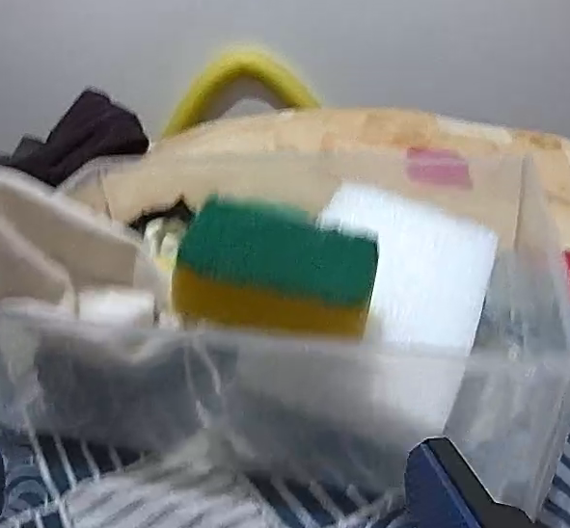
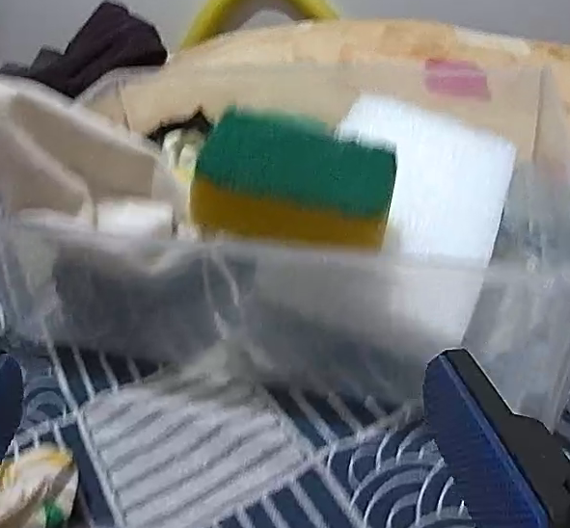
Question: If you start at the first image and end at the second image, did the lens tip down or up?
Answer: down

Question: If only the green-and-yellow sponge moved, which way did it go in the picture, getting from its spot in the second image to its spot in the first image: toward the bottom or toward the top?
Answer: toward the bottom

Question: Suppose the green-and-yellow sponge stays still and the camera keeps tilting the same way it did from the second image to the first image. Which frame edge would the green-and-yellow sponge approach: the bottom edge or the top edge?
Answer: the bottom edge

